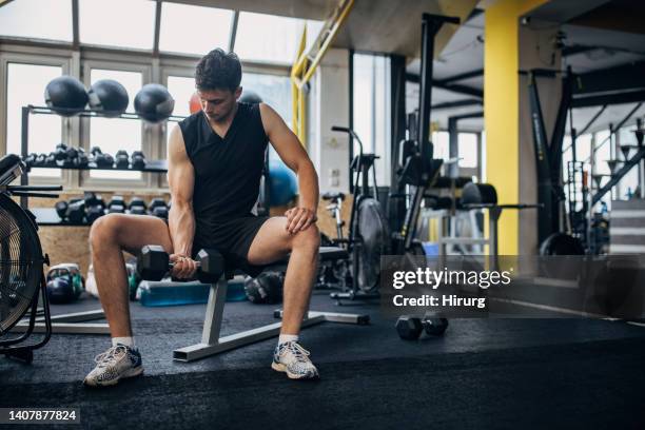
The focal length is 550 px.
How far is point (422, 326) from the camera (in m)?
2.283
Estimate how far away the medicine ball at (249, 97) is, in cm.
485.2
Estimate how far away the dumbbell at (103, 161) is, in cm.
452.0
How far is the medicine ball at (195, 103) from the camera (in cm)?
493.4
